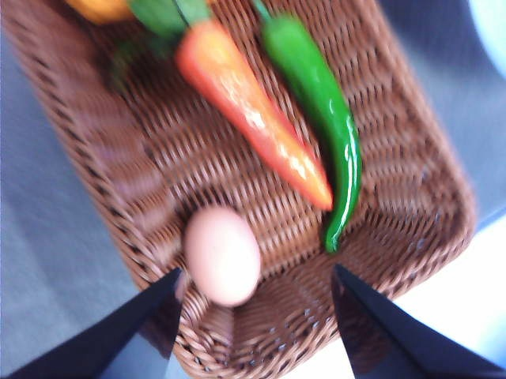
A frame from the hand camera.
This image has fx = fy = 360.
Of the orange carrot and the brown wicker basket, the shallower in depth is the brown wicker basket.
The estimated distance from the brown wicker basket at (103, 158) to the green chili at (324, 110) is 5.4 inches.
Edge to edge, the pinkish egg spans 1.7 inches.
